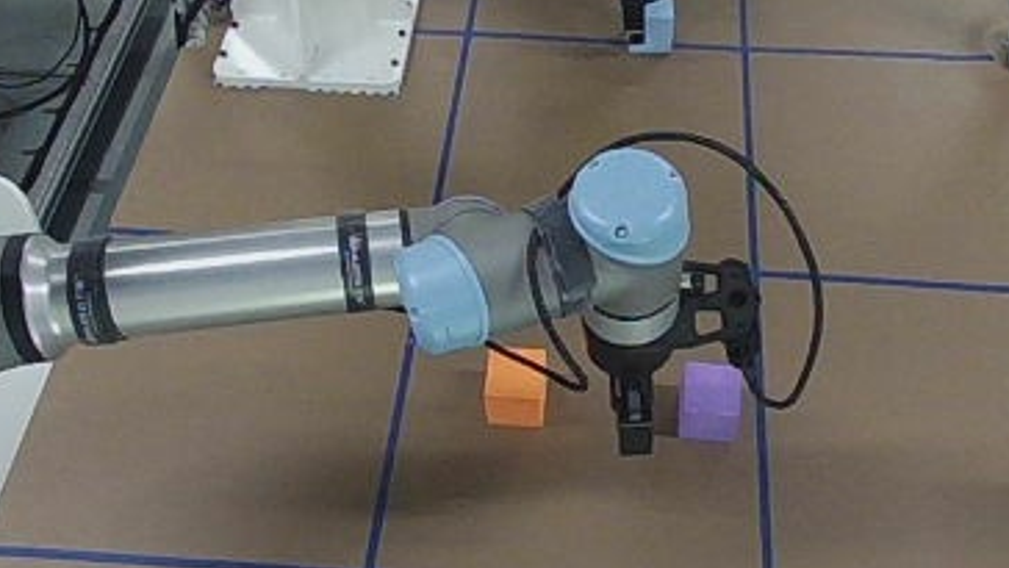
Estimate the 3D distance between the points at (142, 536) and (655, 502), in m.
0.526
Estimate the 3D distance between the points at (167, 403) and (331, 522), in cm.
24.1
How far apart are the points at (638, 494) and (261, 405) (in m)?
0.425
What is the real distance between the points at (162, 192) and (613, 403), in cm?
75.4
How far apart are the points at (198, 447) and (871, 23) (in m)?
1.091
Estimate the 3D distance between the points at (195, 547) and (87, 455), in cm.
16.9
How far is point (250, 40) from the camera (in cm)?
144.8
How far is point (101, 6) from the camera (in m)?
2.572
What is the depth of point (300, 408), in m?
1.129
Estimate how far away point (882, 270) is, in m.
1.238
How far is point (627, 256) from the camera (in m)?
0.645
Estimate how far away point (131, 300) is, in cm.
72.8
